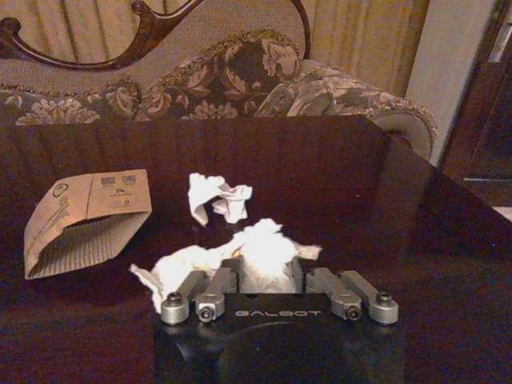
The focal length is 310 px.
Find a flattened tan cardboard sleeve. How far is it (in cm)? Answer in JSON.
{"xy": [79, 215], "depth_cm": 20.8}
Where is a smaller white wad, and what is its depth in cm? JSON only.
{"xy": [203, 190], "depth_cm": 27.3}
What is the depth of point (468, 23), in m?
1.472
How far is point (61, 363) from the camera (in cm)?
17.2
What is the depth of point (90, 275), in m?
0.224
